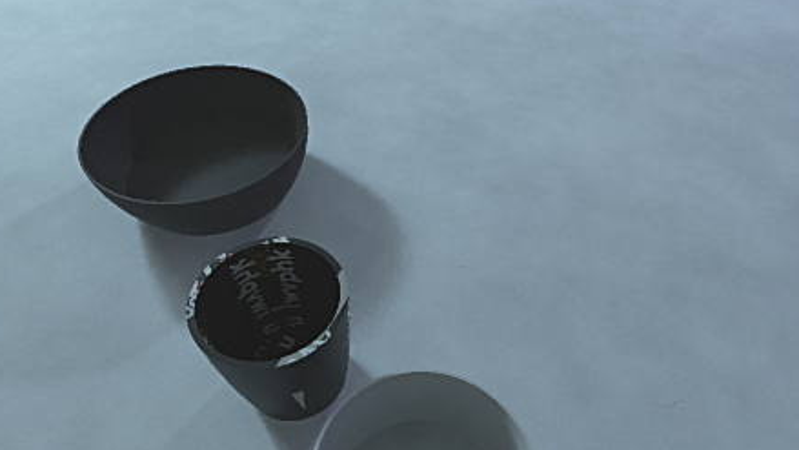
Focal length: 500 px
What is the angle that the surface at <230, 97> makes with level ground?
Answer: 70°
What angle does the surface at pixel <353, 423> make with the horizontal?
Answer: 90°
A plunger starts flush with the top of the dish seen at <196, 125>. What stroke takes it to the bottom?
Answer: 1 inch
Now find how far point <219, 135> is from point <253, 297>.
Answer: 5 inches
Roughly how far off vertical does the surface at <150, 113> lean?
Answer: 19°
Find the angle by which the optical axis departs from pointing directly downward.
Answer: 43°
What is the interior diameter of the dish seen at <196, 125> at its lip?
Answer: 4 inches
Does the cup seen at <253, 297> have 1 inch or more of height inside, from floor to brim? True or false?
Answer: true
